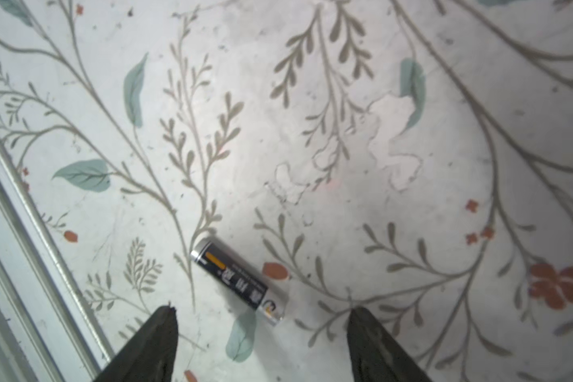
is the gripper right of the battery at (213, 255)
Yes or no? Yes
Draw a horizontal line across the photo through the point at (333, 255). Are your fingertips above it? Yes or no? No
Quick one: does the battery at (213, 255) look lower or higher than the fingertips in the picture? Higher
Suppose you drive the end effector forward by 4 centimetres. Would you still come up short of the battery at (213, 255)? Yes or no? No
